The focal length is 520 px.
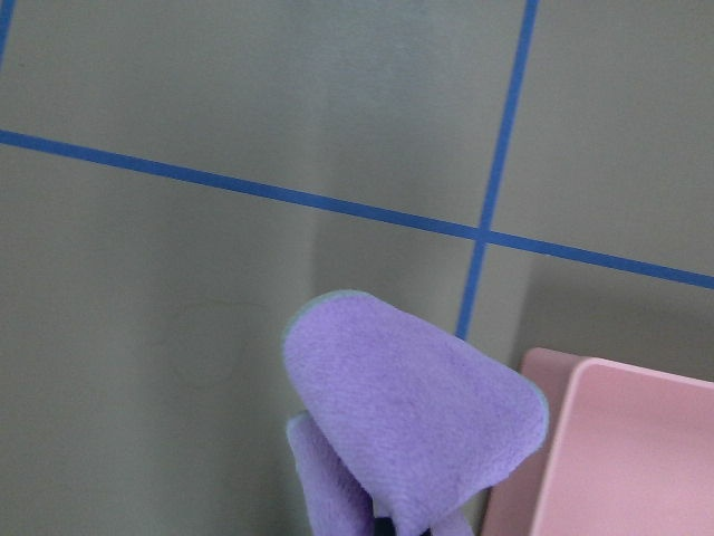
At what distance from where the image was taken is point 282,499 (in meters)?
0.409

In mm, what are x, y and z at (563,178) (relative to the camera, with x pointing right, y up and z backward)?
(167, 72, -420)

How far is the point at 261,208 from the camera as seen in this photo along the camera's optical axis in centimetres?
40.5

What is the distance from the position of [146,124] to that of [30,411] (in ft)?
0.782

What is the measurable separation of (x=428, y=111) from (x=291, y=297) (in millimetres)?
185

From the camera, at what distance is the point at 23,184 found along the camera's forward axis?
39.3 centimetres

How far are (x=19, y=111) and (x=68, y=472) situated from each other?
0.281 m

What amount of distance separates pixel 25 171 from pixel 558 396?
41.9cm

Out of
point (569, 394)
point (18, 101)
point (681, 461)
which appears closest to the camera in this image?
point (569, 394)

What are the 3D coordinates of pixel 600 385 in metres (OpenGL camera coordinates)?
(0.199, -0.098, -0.423)

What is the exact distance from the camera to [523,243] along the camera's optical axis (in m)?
0.419

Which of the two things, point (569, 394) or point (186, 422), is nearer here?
point (569, 394)

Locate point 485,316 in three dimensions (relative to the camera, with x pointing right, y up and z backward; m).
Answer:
(0.103, -0.041, -0.417)

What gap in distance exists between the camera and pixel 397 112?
411mm

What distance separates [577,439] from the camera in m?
0.423

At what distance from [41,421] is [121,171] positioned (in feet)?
0.663

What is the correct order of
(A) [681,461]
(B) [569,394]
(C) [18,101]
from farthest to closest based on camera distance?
(A) [681,461]
(C) [18,101]
(B) [569,394]

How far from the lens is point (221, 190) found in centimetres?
40.3

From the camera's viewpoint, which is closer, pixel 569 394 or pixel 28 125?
pixel 569 394

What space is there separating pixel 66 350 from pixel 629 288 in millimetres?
452

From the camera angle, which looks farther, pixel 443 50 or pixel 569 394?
pixel 443 50

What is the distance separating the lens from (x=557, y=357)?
0.359 meters

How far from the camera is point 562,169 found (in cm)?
42.0
